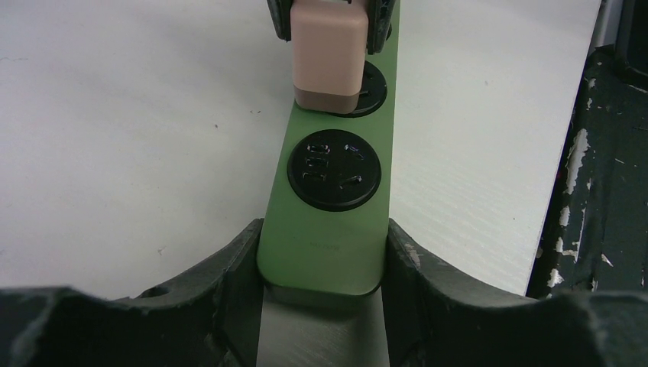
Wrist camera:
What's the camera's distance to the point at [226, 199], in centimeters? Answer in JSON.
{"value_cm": 15.8}
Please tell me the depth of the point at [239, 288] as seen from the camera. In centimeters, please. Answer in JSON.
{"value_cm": 9.7}
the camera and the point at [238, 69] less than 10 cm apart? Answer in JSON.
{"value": false}
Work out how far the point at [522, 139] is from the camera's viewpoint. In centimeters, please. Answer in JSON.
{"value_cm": 18.4}
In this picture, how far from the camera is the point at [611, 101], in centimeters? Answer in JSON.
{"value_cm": 19.9}
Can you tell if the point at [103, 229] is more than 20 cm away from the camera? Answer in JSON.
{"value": false}
